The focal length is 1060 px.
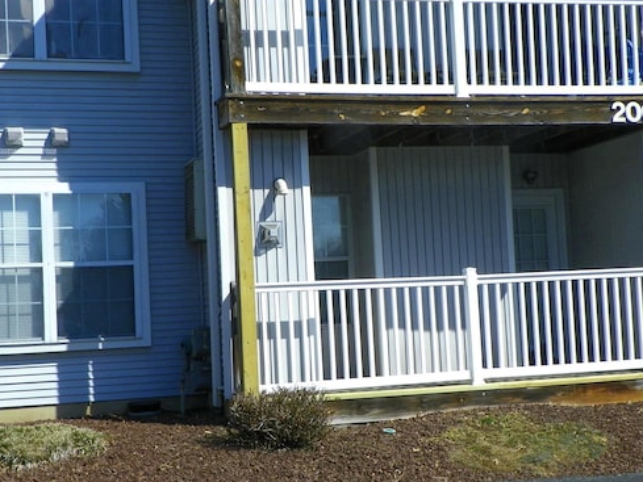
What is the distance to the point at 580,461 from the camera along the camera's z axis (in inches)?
369

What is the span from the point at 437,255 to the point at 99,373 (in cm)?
422

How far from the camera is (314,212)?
1307 cm

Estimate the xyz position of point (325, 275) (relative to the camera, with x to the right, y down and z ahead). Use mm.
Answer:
(48, 419, 12956)

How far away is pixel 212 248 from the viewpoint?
11.3 metres

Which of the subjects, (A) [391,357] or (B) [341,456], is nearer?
(B) [341,456]

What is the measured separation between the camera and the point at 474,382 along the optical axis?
10.9 meters

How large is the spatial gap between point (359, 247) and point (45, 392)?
410 centimetres

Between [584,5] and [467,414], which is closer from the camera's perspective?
[467,414]

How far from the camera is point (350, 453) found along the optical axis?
30.5 ft

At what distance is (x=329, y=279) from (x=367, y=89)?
2851 mm

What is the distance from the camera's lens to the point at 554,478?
893 centimetres

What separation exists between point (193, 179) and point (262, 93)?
1372 millimetres

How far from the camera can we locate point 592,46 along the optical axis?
12.1 metres

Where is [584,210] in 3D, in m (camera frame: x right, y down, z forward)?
(3.42, -0.39, 13.78)

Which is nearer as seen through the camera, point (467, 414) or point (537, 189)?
point (467, 414)

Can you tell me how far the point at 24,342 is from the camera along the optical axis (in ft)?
37.4

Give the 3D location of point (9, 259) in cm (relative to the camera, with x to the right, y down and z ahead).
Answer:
(-338, 20, 1142)

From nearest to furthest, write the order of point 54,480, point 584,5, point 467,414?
1. point 54,480
2. point 467,414
3. point 584,5

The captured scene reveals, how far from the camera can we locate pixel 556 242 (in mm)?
14052

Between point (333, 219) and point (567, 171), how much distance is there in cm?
334

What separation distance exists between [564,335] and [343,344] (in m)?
4.16

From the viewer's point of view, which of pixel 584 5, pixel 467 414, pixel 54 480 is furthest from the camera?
pixel 584 5
